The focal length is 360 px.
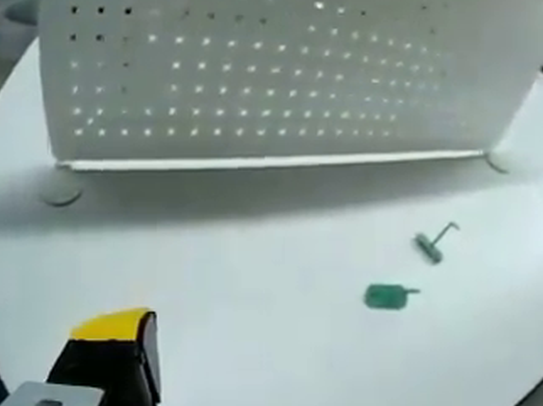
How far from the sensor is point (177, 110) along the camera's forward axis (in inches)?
13.92

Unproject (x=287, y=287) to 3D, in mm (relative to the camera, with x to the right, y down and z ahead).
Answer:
(13, 78, 327)

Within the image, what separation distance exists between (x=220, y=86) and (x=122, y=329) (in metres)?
0.294

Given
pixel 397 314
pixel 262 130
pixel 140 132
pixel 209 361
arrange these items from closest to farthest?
pixel 209 361 < pixel 397 314 < pixel 140 132 < pixel 262 130

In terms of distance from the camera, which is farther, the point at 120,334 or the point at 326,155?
the point at 326,155

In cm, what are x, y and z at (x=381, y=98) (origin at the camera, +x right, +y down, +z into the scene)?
(13.6, -13.0, 41.7)

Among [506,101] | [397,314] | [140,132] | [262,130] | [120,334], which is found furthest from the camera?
[506,101]

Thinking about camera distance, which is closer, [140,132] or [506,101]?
[140,132]

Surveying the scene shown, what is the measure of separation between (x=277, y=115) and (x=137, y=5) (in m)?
0.196

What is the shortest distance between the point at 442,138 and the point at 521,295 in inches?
11.06

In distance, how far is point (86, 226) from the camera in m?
0.323

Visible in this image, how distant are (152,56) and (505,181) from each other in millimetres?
584

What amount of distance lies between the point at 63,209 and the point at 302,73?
0.965 feet

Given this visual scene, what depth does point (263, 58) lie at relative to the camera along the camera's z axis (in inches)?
13.25

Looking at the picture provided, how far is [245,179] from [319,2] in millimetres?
214

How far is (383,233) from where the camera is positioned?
1.308 ft

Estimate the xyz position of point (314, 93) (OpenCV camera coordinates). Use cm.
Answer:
(4.6, -12.2, 38.5)

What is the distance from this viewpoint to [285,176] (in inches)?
17.25

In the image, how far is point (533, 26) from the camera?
1.265 ft

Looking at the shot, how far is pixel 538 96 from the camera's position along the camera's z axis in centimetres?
105.2

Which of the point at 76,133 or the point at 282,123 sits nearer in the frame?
the point at 76,133

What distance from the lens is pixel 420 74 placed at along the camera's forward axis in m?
0.405

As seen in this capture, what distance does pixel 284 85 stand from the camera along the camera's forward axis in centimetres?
36.6
